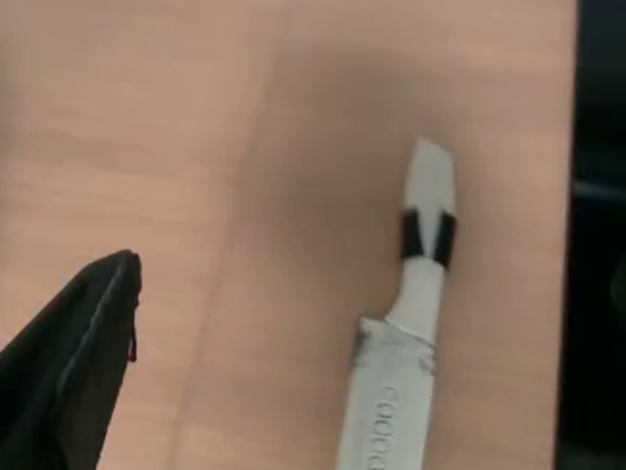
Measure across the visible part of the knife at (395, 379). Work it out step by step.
Actual size ≈ 4.3 cm
Edges: (353, 373), (432, 386)
Size in pixels = √((432 - 353)² + (386 - 373)²) = 80 px
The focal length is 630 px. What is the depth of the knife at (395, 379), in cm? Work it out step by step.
Distance from the camera = focal length × actual size / size in pixels = 630 × 4.3 / 80 = 33.9 cm
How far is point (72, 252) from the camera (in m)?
0.403
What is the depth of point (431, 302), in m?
0.351
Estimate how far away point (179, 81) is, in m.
0.450
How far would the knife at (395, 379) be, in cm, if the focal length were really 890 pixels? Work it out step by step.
Distance from the camera = focal length × actual size / size in pixels = 890 × 4.3 / 80 = 47.8 cm
